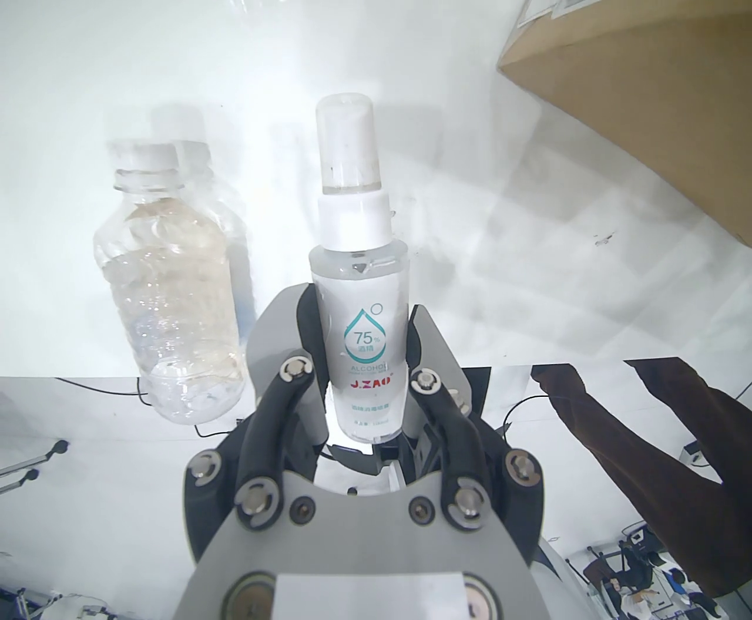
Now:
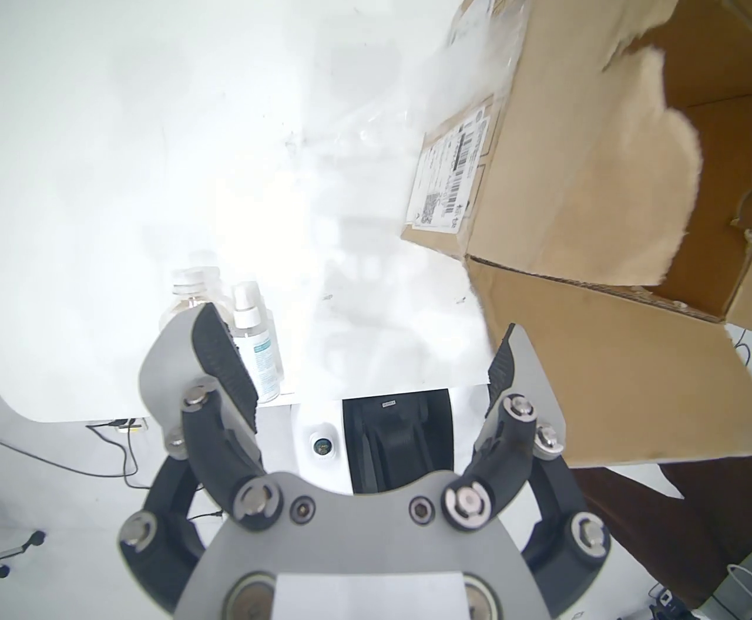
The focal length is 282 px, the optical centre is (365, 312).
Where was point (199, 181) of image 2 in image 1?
out of view
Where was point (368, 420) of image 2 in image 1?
hidden
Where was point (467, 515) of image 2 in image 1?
on the gripper
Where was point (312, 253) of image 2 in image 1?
hidden
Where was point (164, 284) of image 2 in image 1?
[99, 170]
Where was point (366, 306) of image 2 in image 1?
[454, 234]
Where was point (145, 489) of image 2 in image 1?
[162, 407]
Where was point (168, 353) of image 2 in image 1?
moved
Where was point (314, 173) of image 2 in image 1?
out of view
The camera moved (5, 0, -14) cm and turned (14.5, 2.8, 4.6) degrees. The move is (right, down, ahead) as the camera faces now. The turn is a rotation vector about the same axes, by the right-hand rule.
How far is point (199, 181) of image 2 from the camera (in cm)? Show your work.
Same point in image 1: out of view, so can't triangulate
Depth ≈ 27.9 cm
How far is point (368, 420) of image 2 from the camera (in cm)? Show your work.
Same point in image 1: hidden, so can't triangulate
Depth ≈ 85.8 cm
